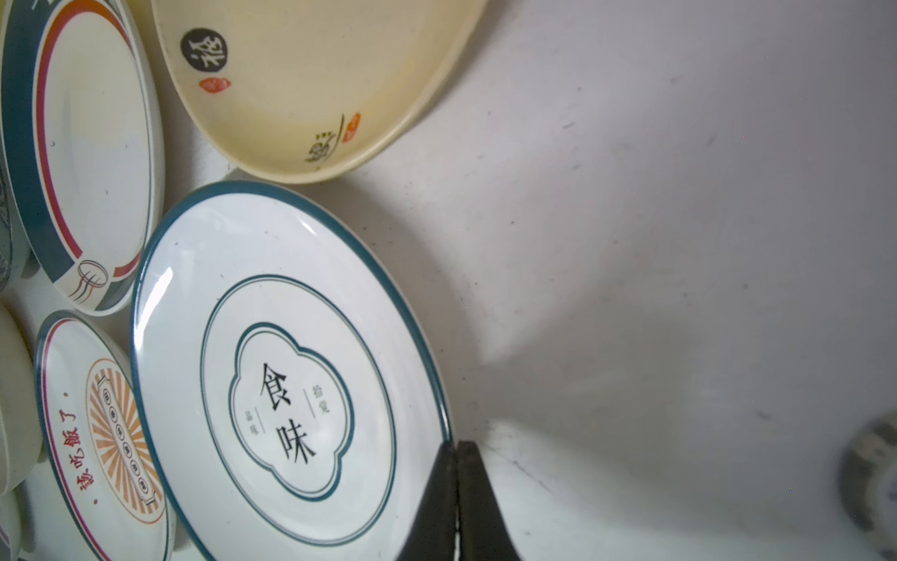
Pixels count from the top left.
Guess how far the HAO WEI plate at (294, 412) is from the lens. about 142 millimetres
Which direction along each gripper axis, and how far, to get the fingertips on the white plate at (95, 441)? left 277 millimetres, then down 127 millimetres, then forward 106 millimetres
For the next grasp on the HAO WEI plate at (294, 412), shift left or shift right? left
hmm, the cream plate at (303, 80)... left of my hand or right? left
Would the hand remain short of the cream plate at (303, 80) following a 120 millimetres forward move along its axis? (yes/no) no
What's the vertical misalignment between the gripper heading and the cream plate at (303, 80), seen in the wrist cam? up 97 millimetres
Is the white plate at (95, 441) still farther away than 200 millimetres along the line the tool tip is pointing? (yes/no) no
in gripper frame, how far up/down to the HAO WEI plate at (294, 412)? down 27 millimetres
